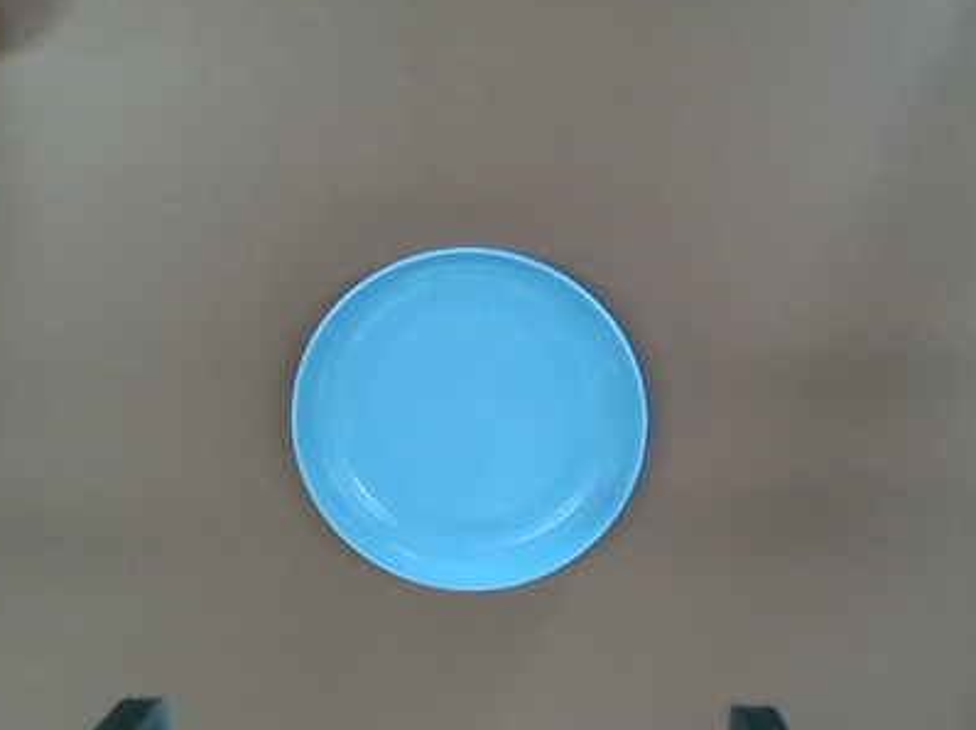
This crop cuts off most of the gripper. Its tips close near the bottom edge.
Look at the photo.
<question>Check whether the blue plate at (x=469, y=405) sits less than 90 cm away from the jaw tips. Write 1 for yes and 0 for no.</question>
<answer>1</answer>
